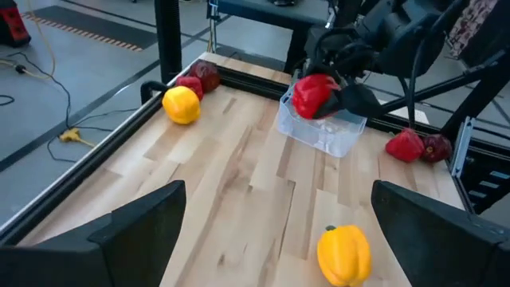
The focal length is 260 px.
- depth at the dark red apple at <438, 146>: 62.1 centimetres
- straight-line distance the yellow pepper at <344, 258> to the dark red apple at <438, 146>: 44.5 centimetres
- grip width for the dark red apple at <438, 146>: 6.4 centimetres
